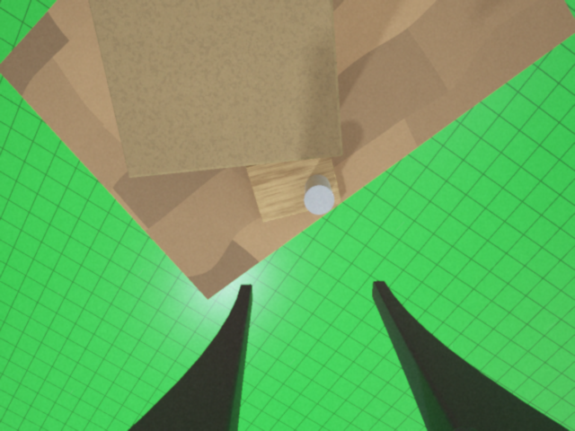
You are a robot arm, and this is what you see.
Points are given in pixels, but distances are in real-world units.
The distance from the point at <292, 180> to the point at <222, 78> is 14.4 cm.
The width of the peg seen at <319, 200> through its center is 1.8 cm.
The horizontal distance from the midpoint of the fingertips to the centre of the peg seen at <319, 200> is 1.1 cm.
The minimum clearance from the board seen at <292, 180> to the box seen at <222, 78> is 0.6 cm.
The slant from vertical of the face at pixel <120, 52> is 90 deg.
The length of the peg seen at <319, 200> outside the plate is 4.2 cm.
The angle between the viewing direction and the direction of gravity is 16 deg.
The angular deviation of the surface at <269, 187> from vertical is 90 deg.
